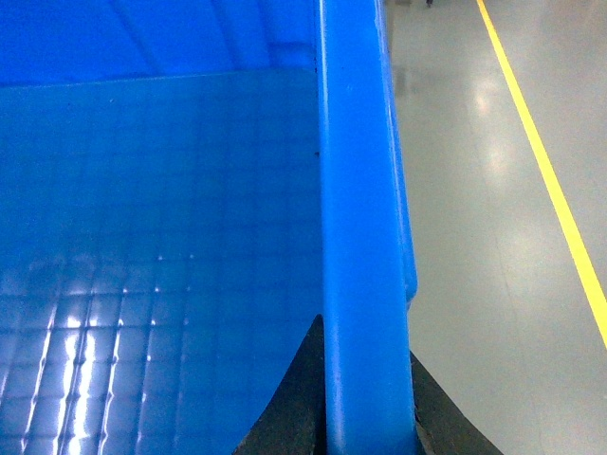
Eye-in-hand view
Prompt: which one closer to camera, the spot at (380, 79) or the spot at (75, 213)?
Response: the spot at (380, 79)

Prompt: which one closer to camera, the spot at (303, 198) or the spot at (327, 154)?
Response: the spot at (327, 154)

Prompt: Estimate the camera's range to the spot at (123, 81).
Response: about 29.5 centimeters

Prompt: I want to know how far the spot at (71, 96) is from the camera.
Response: about 29.5 centimeters

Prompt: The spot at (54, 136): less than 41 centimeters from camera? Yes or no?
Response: yes

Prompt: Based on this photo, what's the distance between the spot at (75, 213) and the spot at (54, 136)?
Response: about 6.8 centimeters

